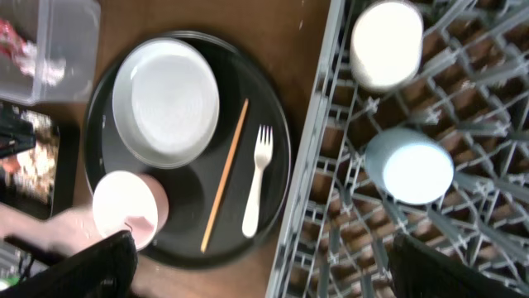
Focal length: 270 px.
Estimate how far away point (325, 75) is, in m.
0.260
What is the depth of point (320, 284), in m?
0.313
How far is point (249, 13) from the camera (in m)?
0.376
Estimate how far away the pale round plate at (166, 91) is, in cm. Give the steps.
True size ≈ 19.1 cm
Opposite edges: (165, 38), (165, 167)
Size in the image = 167 - 38 = 129 px
Distance = focal length · true size / size in the image = 270 · 19.1 / 129 = 40.0 cm
